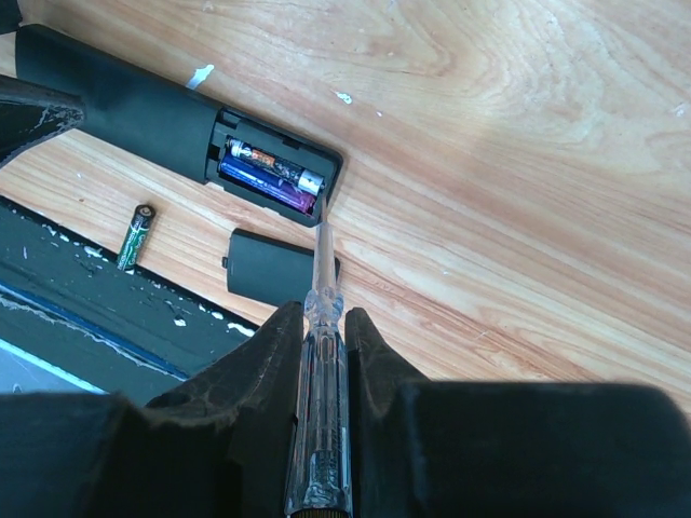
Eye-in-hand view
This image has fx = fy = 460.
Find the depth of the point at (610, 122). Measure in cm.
around 17.0 centimetres
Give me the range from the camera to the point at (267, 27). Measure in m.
around 0.181 metres
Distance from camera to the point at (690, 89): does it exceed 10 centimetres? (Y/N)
Y
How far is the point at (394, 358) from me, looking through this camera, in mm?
around 96 millimetres
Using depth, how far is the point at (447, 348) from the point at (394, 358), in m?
around 0.152 metres
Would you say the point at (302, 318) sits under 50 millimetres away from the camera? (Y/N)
N
